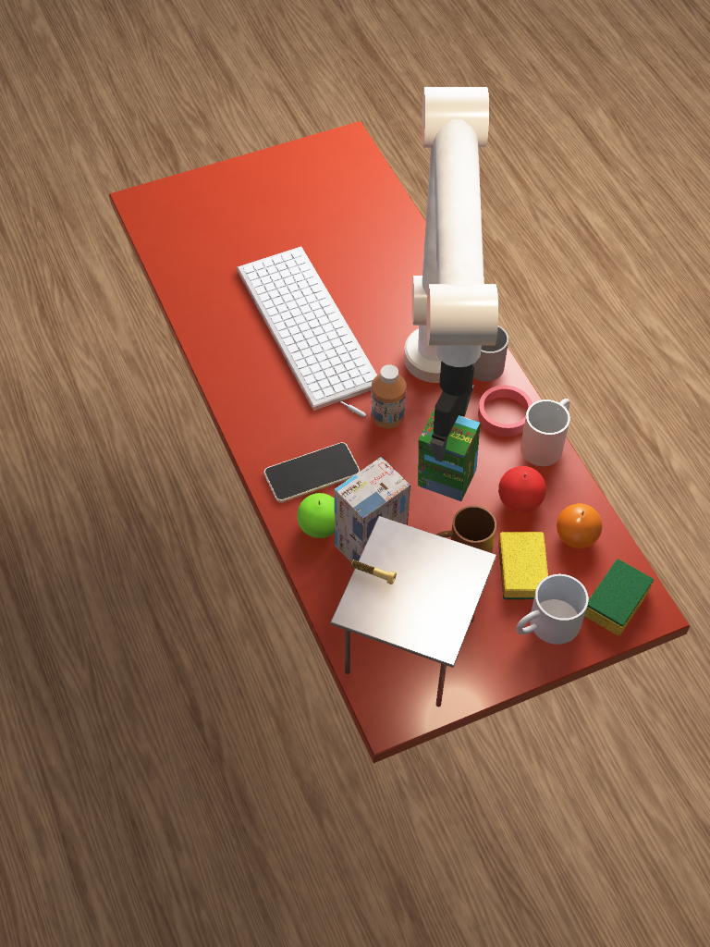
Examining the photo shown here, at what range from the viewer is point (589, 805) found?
271.2cm

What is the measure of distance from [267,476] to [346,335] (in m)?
0.33

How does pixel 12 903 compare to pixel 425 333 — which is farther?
pixel 12 903

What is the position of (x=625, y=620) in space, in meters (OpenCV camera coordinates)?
(0.410, 0.222, 2.015)

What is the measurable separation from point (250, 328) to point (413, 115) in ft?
5.74

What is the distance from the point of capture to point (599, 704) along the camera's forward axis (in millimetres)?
2840

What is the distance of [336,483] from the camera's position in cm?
219.6

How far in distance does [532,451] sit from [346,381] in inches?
13.68

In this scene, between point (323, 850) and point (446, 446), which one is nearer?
point (446, 446)

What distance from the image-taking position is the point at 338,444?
2.23 metres

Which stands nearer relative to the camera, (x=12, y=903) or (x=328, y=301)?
(x=328, y=301)

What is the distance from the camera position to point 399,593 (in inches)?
73.98

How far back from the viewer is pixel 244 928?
2569 millimetres

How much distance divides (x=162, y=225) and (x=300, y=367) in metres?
0.46

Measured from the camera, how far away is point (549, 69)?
4029 mm

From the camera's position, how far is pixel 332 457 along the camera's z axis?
2220 millimetres

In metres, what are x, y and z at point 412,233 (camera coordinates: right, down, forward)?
(0.110, -0.457, 2.528)
